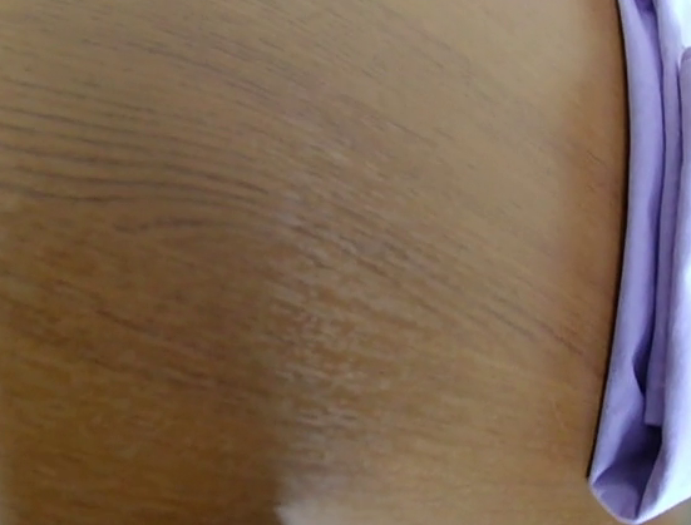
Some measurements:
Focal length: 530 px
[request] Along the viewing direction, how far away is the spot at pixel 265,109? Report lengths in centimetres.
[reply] Close to 9.6 cm.
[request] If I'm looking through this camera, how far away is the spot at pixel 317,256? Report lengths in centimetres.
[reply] I'd estimate 10.2 cm.
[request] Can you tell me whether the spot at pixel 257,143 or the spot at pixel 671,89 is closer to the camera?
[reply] Pretty sure it's the spot at pixel 257,143.
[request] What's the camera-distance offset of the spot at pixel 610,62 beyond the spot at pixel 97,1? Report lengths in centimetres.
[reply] Just about 8.0 cm.
